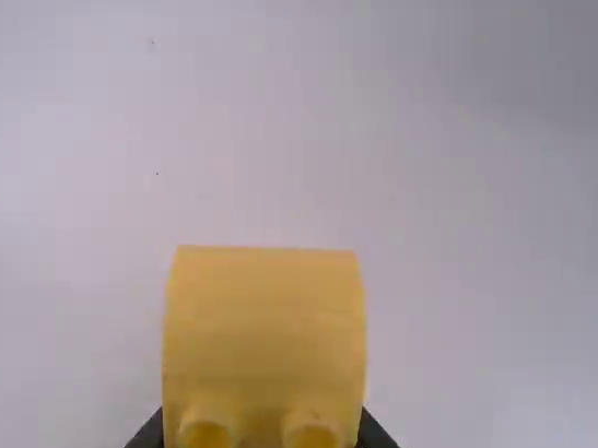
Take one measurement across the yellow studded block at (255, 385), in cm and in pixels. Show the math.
True size: about 3.3 cm
Endpoints: (163, 385), (363, 385)
Apparent size = 363 - 163 = 200 px
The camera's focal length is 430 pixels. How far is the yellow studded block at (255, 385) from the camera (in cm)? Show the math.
Depth = focal length * true size / apparent size = 430 * 3.3 / 200 = 7.1 cm
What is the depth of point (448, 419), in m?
0.20
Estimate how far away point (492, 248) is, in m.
0.22
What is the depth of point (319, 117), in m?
0.23
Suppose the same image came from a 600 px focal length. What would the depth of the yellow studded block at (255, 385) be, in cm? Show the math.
Depth = focal length * true size / apparent size = 600 * 3.3 / 200 = 9.9 cm
